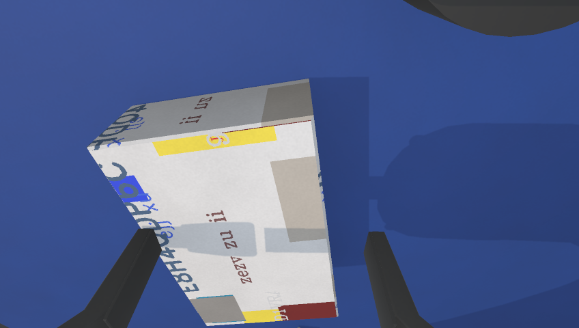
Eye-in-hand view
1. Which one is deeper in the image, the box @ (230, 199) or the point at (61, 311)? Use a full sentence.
Out of the point at (61, 311) and the box @ (230, 199), the one further from the camera is the point at (61, 311).
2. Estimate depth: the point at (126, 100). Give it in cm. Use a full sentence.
The point at (126, 100) appears at a camera distance of 9.7 cm.
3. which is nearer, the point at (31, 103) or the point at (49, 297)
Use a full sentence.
For the point at (31, 103) versus the point at (49, 297), closer to the camera is the point at (31, 103).
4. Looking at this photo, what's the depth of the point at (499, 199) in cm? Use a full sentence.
The camera's distance to the point at (499, 199) comes out to 12.1 cm.
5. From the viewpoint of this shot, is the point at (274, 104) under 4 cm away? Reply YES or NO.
NO.
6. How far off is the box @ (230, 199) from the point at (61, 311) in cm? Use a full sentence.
The estimated distance from the box @ (230, 199) to the point at (61, 311) is 17.7 cm.
